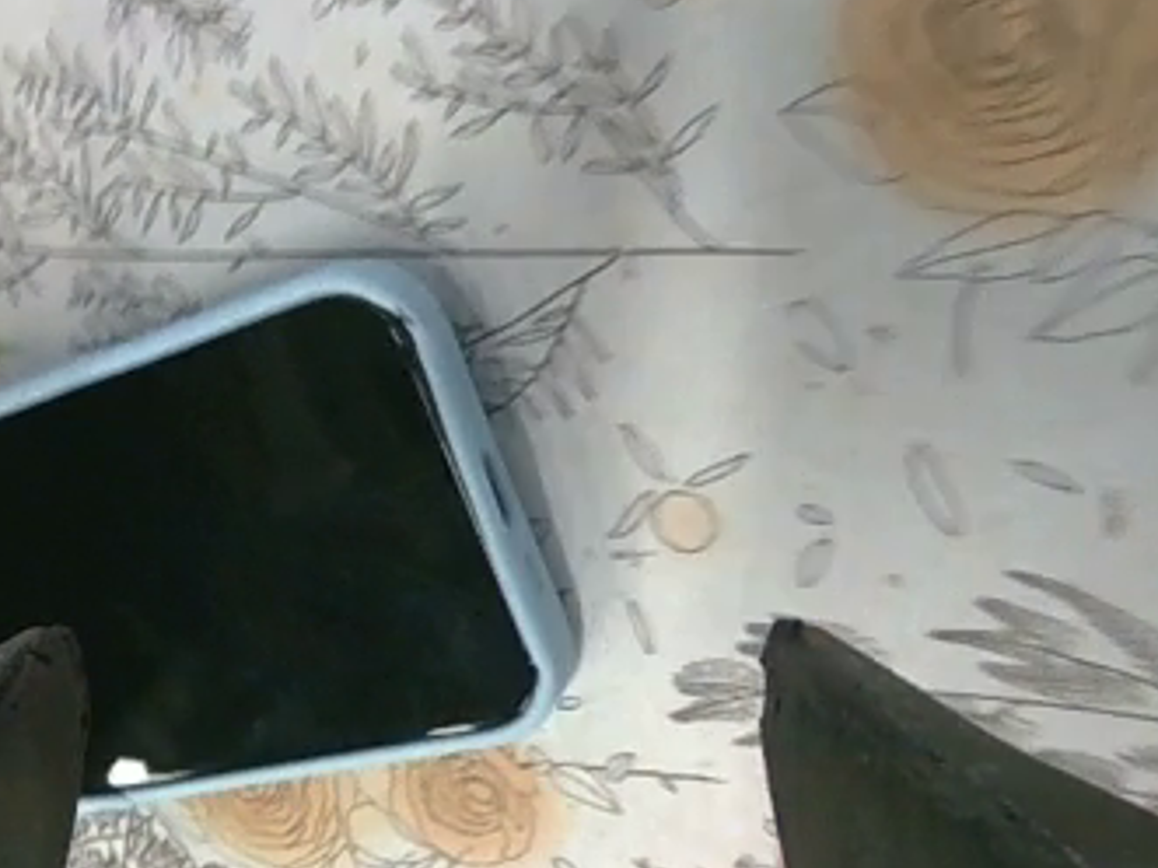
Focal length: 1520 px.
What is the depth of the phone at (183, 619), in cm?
25.5
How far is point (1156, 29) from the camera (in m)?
0.17
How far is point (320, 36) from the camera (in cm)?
21.7
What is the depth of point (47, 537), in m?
0.26
